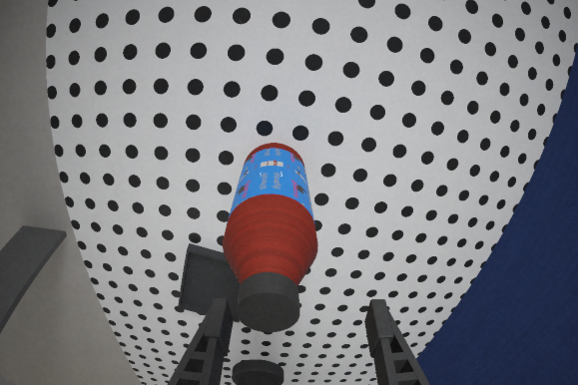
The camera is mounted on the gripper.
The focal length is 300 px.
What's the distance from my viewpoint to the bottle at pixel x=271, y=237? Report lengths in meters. About 0.149 metres.
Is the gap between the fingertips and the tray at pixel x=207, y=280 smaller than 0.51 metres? Yes.
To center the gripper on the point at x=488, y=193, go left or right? Right.
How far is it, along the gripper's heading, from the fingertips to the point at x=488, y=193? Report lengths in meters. About 0.177 metres.
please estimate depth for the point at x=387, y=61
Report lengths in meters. About 0.208 metres.
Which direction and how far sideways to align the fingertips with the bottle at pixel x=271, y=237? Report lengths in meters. Left: 0.014 metres.
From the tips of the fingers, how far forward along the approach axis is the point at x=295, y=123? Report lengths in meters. About 0.167 metres.
